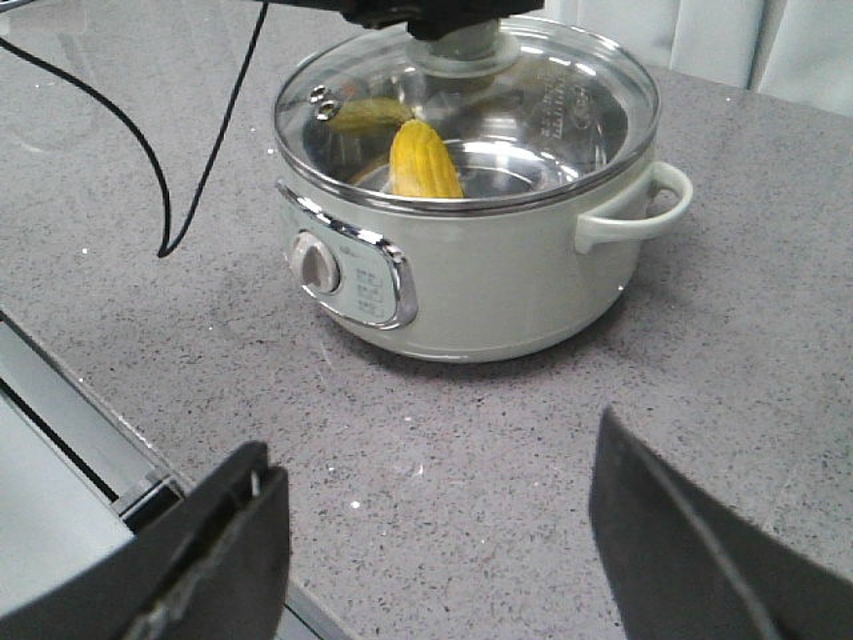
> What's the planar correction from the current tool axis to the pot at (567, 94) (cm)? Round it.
Right 10 centimetres, up 5 centimetres
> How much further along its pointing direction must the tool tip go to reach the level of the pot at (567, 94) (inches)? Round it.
16 inches
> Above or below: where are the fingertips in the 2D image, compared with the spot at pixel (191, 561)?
Above
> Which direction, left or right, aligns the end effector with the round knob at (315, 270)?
Left
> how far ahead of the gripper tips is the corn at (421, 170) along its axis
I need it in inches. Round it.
14 inches
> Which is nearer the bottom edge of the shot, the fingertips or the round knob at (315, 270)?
The fingertips
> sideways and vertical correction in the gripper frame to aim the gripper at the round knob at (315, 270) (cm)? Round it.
Left 7 centimetres, down 5 centimetres
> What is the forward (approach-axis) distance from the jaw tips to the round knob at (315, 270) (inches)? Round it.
11 inches
